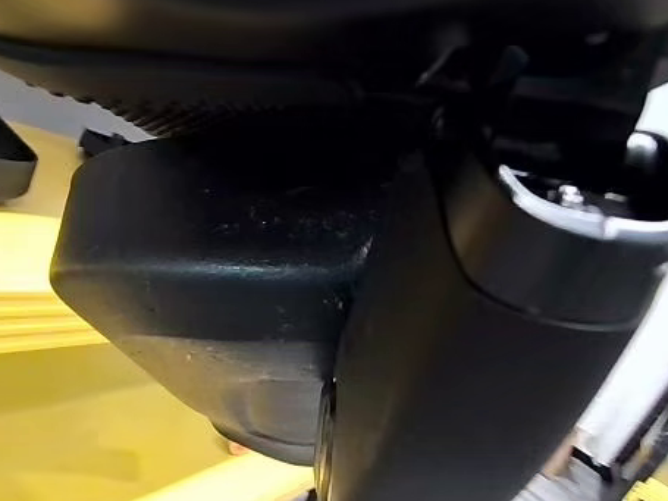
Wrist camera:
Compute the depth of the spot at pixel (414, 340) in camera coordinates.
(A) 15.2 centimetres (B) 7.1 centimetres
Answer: B
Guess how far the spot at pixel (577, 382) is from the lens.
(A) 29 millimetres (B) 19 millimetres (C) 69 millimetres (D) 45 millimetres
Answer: C
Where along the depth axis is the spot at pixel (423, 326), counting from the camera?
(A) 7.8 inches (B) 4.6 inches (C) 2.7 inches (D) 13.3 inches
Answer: C
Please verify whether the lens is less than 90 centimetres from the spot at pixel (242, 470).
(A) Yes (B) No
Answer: A
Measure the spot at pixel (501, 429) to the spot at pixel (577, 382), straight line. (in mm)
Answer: 14 millimetres
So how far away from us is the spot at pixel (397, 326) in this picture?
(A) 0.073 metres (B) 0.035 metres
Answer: A
